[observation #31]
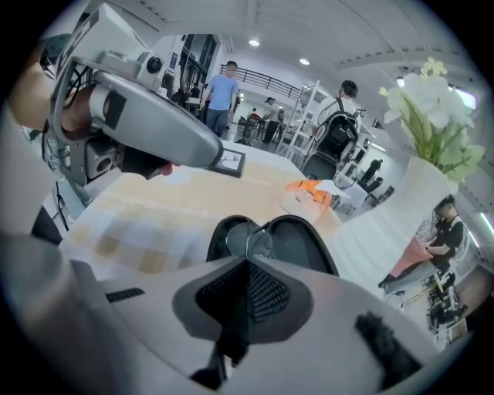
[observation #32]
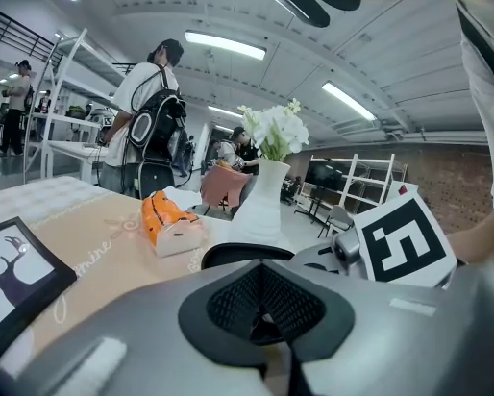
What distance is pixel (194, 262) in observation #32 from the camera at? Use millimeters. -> 248 millimeters
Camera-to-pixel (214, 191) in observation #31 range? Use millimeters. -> 248 millimeters
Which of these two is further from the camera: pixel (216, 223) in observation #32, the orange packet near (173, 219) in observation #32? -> pixel (216, 223) in observation #32
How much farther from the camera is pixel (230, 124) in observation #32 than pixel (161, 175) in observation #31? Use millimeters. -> 4734 millimeters
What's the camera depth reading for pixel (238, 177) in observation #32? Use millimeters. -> 2096 millimeters
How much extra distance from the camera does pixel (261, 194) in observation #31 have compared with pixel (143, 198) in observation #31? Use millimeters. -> 123 millimeters
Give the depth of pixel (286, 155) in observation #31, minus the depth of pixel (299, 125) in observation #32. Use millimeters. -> 2023 millimeters
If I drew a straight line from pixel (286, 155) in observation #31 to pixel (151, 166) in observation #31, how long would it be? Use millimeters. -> 2436 millimeters
